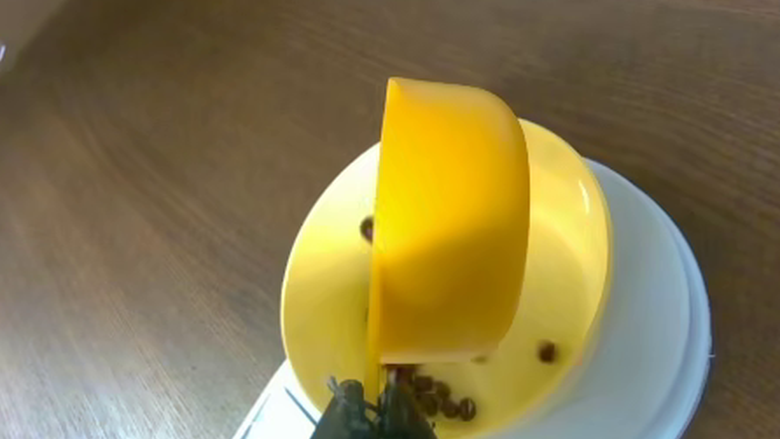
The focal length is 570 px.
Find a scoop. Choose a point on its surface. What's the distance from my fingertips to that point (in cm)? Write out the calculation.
Where the fingertips would meet: at (380, 412), depth ≈ 9.5 cm
Scoop: at (453, 168), depth ≈ 10.3 cm
Forward = object depth - fingertip depth = 10.3 - 9.5 = 0.8 cm
Right of the fingertips ≈ 1.3 cm
Down from the fingertips ≈ -4.1 cm
Total distance = √(forward² + right² + down²) = √(0.8² + 1.3² + (-4.1)²) = 4.4 cm
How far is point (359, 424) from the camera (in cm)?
7.8
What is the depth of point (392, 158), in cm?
10.3
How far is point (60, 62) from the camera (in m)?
0.681
